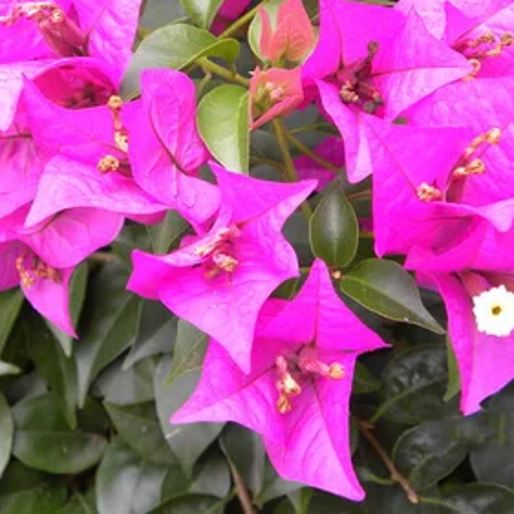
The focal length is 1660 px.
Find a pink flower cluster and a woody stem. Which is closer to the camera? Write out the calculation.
Pink flower cluster: at (359, 74), depth ≈ 32.5 cm
Woody stem: at (388, 461), depth ≈ 38.3 cm
Compare the depths: 32.5 < 38.3
Closer: pink flower cluster
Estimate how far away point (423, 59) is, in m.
0.311
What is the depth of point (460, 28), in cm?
32.5
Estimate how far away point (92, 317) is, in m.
0.393
